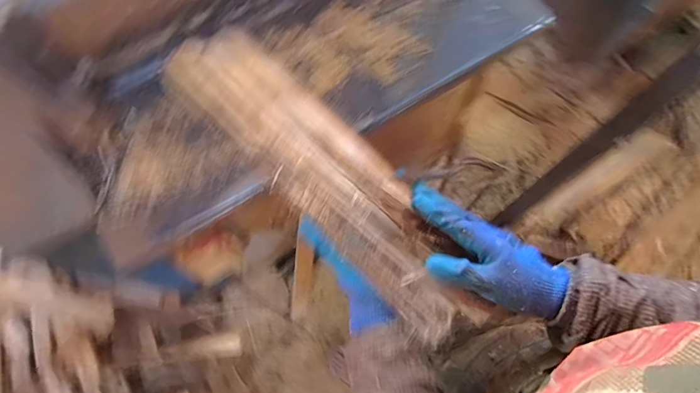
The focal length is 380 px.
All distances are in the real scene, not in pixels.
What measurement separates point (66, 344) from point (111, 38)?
2.912 ft

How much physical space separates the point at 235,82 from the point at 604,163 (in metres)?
0.909

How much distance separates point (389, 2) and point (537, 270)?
1.421 feet

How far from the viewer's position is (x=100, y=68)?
562 millimetres

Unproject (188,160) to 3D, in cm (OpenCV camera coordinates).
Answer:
(-21.4, -4.8, 51.1)

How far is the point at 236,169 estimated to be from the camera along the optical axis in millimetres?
504

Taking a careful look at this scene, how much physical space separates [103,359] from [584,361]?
1.195m

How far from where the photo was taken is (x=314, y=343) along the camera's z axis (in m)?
1.256

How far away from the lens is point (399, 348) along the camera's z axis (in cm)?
38.9

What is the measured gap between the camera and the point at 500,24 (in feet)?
1.849

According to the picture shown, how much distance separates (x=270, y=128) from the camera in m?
0.446

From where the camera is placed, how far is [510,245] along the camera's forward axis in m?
0.389

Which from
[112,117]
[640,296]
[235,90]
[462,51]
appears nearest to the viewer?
[640,296]

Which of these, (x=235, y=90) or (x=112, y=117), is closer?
(x=235, y=90)

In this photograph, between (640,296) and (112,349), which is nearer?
(640,296)

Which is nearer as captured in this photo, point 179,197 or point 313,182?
point 313,182

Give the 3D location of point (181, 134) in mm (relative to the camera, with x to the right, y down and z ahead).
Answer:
(-229, -84, 523)

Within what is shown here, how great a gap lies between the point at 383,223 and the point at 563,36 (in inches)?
56.34

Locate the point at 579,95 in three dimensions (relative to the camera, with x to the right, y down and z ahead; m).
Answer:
(0.914, -0.403, 1.536)

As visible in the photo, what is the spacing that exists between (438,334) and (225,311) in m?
0.950

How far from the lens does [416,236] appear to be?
411mm

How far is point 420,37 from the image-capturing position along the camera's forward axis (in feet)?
1.861

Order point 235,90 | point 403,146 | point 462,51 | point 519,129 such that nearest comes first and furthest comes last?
point 235,90 < point 462,51 < point 403,146 < point 519,129
